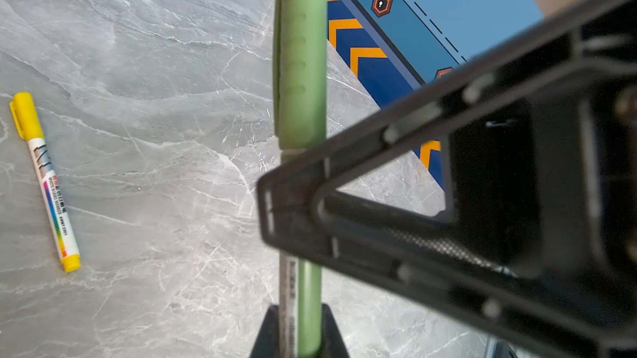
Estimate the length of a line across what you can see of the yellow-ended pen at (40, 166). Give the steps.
Real span ≈ 14.1 cm
Opposite edges: (18, 93), (72, 271)
Span in pixels = √((72 - 18)² + (271 - 93)²) = 186 px
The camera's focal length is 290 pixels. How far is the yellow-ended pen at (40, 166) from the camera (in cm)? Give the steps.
Distance from the camera = focal length · real span / span in pixels = 290 · 14.1 / 186 = 22.0 cm
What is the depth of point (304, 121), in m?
0.08
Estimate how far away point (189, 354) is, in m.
0.21
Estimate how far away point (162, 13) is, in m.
0.38
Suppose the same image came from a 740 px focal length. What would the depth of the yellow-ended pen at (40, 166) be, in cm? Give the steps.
Distance from the camera = focal length · real span / span in pixels = 740 · 14.1 / 186 = 56.1 cm
